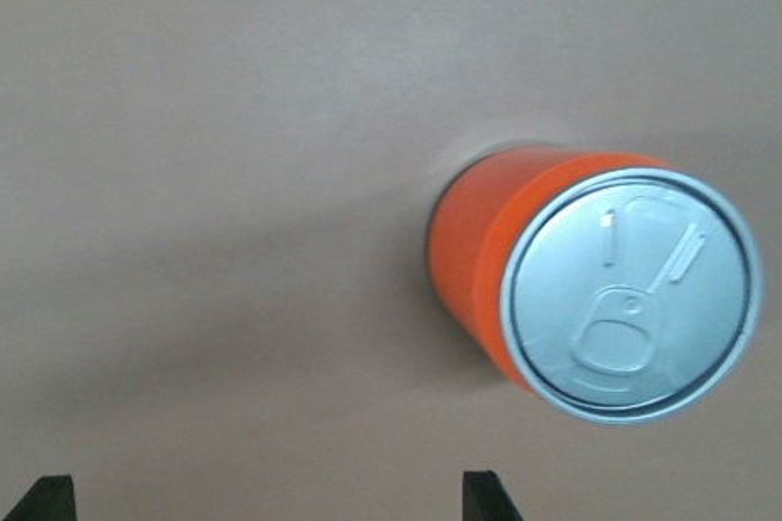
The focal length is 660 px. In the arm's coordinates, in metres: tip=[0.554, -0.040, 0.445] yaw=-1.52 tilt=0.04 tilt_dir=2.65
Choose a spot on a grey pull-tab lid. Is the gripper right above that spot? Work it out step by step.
Grey pull-tab lid: at (636, 297)
Where the gripper would land: (307, 234)
Offset right in the picture ~ 0.213 m
Offset up in the picture ~ -0.015 m
Picture right, in the arm's axes = (cos(yaw), sin(yaw)) = (cos(-1.52), sin(-1.52)) = (0.051, -0.999)
Picture up, in the arm's axes = (-sin(yaw), cos(yaw)) = (0.999, 0.051)
Move = offset right * picture right + offset up * picture up = 0.213 * (0.051, -0.999) + (-0.015) * (0.999, 0.051) = (-0.004, -0.214) m
Goal = tip + move = (0.554, -0.040) + (-0.004, -0.214) = (0.550, -0.254) m
Distance to move = sqrt((-0.004)**2 + (-0.214)**2) = 0.214 m
Lined up (within 0.02 m)? 0.214 >= 0.02, so no
